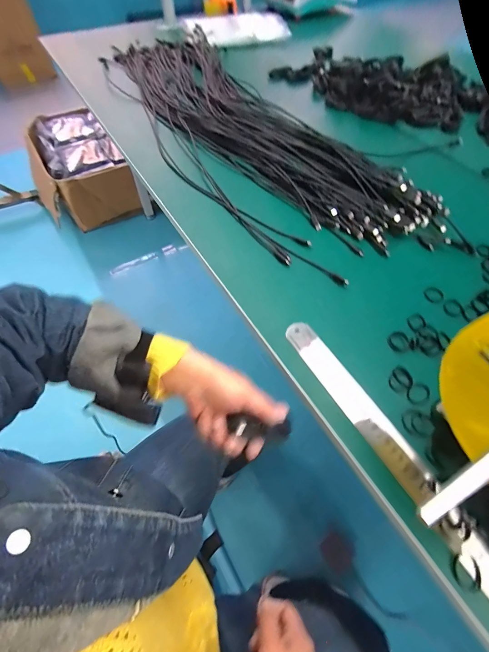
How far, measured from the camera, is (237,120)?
0.676m

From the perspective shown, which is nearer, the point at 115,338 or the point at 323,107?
the point at 115,338

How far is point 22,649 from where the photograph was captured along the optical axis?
4.47 inches

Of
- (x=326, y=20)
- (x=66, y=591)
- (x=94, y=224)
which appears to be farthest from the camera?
(x=94, y=224)

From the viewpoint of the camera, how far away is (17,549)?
0.125 metres

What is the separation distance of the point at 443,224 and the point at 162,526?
0.624m

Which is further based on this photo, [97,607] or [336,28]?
[336,28]

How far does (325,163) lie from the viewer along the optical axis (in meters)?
0.607

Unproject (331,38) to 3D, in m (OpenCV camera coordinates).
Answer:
(0.382, -1.255, 1.304)

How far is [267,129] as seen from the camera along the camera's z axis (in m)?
0.671

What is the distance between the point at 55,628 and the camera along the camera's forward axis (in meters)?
0.124

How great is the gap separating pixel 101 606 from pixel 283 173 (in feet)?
2.092

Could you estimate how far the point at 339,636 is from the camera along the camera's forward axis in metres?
0.426

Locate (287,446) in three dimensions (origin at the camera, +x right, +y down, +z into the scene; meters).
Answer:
(0.160, 0.444, 1.103)

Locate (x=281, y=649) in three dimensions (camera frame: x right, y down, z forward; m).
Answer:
(0.036, 0.317, 0.293)

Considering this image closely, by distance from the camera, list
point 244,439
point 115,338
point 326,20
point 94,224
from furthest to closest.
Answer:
1. point 94,224
2. point 326,20
3. point 244,439
4. point 115,338

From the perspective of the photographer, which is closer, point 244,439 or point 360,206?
point 244,439

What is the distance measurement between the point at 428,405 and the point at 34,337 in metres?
0.431

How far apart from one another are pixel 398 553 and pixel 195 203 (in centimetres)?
128.5

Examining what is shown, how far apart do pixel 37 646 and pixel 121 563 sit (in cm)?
4.1

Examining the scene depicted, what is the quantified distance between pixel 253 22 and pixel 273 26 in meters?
0.078

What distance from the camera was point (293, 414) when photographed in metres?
1.123

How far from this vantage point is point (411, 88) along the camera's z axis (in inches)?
30.88
